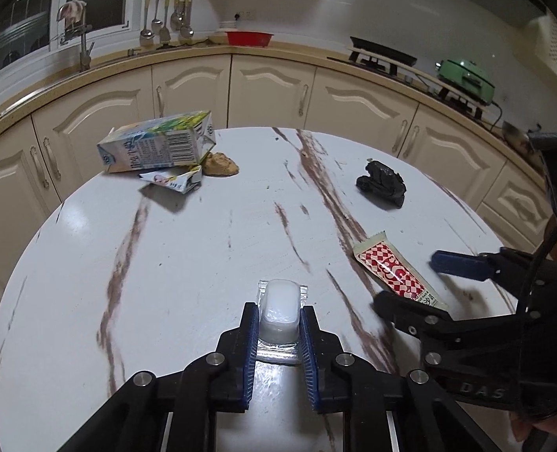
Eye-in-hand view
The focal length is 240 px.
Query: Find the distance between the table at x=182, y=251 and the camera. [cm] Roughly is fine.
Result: 20 centimetres
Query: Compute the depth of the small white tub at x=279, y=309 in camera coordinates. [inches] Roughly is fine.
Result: 5 inches
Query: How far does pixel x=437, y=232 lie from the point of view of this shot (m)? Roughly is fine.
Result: 0.27 metres
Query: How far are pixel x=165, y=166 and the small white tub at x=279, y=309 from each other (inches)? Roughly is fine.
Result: 7 inches
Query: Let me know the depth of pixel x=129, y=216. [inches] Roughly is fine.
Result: 8 inches
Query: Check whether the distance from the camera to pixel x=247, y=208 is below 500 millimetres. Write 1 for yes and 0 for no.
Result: 1
